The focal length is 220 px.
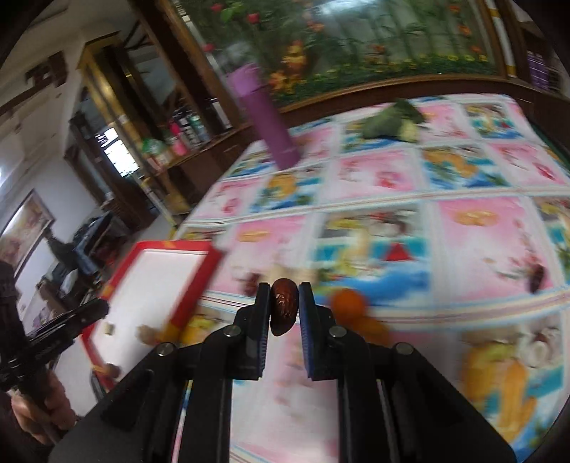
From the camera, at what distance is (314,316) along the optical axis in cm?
8.5

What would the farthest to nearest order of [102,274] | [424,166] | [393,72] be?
[102,274], [393,72], [424,166]

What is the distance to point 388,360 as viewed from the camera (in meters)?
0.061

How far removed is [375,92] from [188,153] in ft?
4.763

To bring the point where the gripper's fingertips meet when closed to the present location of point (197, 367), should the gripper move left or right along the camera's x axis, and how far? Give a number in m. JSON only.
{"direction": "left", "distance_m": 0.027}

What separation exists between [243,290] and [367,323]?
0.152 metres

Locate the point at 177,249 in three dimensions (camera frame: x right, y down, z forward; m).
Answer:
(-0.184, 0.025, 0.354)

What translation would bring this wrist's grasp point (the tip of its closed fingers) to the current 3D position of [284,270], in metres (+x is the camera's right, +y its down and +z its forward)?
(0.001, 0.003, 0.114)

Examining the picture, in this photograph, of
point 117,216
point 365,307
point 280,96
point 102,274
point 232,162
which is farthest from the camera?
point 117,216

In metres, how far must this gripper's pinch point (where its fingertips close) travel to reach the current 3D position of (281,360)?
0.081

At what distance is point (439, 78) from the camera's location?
0.684m

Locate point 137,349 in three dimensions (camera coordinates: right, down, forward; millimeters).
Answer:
(-208, 164, 232)

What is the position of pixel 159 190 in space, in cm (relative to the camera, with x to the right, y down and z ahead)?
(-131.1, -48.0, 205.6)

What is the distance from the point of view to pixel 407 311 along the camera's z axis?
15.0 cm

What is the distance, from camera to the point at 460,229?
170mm

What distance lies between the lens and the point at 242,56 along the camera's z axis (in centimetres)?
104.1

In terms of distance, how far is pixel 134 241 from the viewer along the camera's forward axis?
324.2cm

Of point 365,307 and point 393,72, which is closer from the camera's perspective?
point 365,307

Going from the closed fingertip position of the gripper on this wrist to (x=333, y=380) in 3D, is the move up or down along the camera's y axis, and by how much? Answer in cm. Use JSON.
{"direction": "down", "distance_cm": 7.4}

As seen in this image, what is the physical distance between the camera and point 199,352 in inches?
2.62

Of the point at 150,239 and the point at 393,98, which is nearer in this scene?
the point at 393,98

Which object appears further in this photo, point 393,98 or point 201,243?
point 393,98

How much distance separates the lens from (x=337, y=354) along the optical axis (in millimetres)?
67

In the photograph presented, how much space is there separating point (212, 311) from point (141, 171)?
2.419 meters

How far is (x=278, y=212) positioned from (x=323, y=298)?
17.2 cm

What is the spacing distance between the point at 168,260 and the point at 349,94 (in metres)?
1.170

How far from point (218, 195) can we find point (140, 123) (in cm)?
196.8
